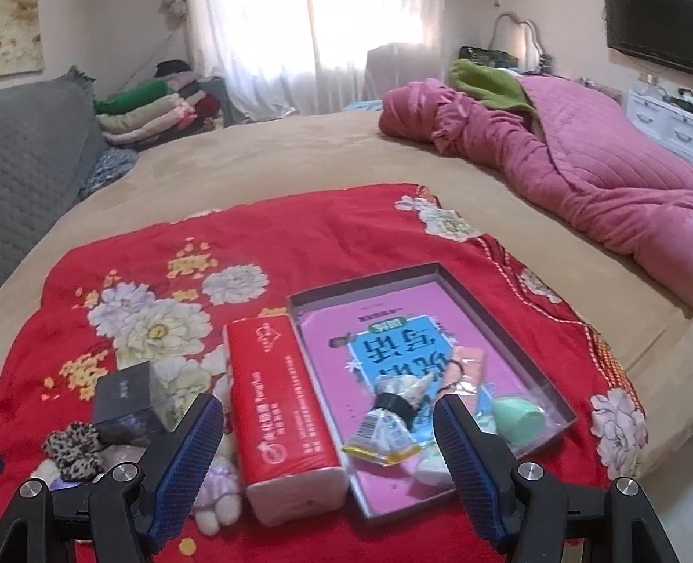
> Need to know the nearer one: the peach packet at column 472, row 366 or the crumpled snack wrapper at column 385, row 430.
the crumpled snack wrapper
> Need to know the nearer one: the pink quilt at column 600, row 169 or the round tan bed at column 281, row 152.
the pink quilt
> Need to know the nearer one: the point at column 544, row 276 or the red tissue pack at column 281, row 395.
the red tissue pack at column 281, row 395
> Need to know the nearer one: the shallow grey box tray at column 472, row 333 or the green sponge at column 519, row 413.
the green sponge
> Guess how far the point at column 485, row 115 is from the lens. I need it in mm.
about 929 millimeters
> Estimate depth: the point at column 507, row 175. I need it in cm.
about 86.3 centimeters
